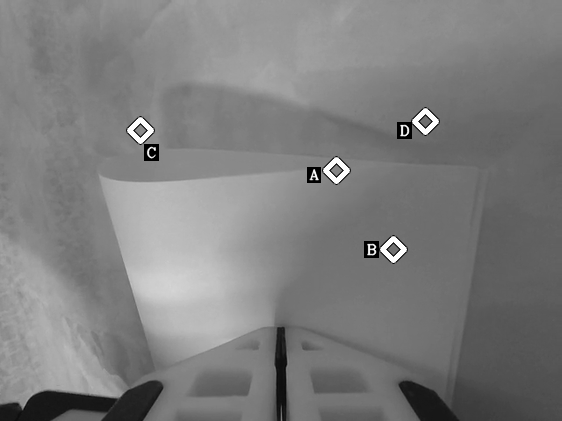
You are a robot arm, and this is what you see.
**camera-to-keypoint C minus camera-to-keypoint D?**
5.8 cm.

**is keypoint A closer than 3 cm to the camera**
No.

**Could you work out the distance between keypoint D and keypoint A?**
2.0 cm.

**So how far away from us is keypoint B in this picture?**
7.1 cm.

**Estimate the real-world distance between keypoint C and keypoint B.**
9.5 cm.

